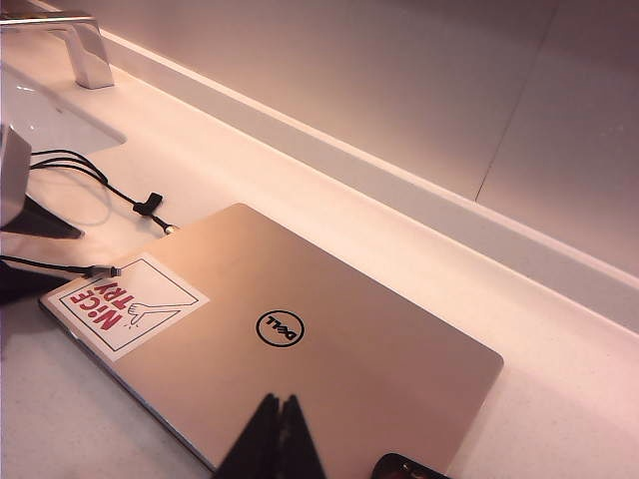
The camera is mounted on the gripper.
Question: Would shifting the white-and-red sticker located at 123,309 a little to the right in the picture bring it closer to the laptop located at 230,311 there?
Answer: yes

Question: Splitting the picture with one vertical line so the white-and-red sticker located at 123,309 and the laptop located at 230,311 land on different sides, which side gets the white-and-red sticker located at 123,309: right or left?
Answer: left

